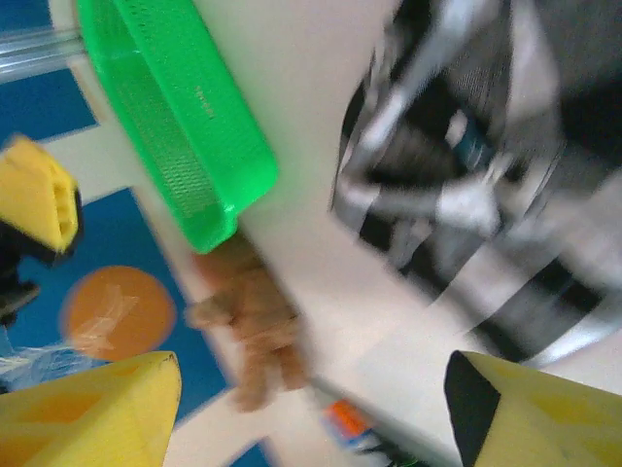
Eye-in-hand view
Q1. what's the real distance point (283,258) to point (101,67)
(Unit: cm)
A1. 40.7

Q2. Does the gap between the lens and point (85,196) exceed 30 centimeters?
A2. Yes.

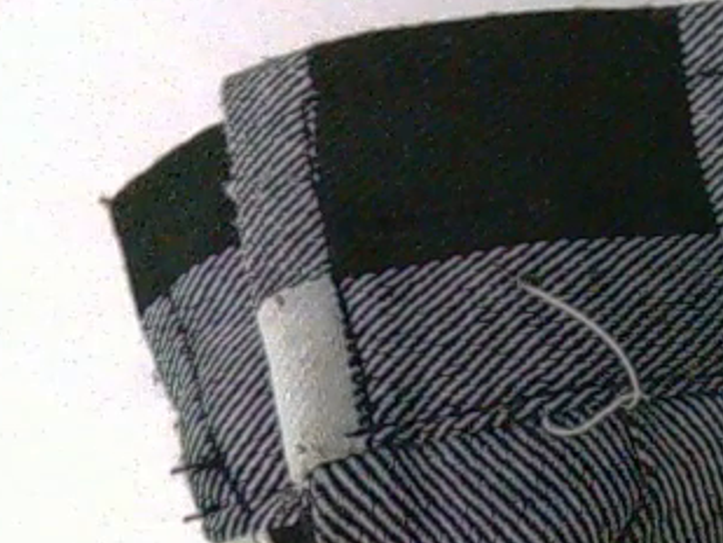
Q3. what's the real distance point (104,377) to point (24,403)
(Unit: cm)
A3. 1.4

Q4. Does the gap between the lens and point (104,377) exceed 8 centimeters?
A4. Yes.

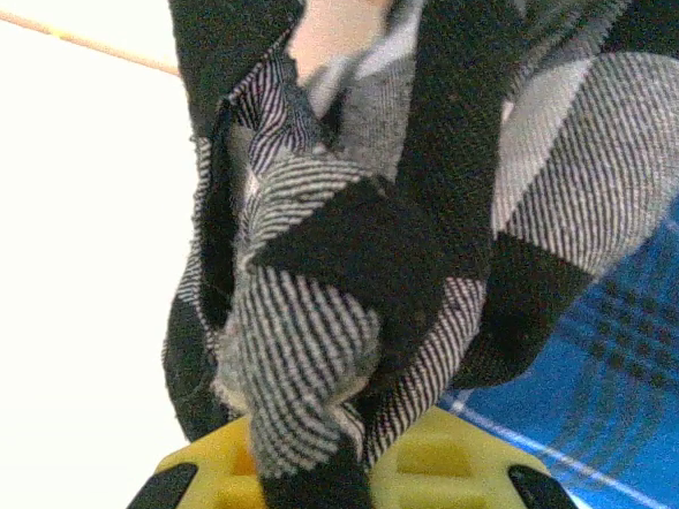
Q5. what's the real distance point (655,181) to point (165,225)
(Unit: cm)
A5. 30.7

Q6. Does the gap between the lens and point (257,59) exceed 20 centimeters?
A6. No.

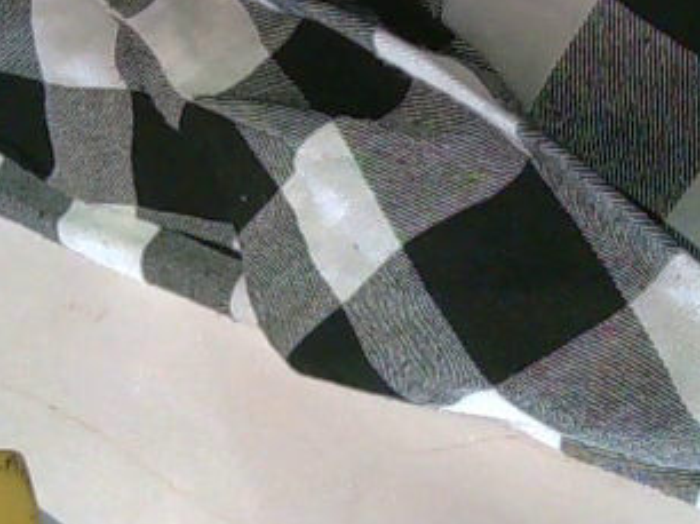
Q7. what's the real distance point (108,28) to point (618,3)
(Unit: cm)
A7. 16.3

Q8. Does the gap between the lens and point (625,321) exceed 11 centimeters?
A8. Yes.

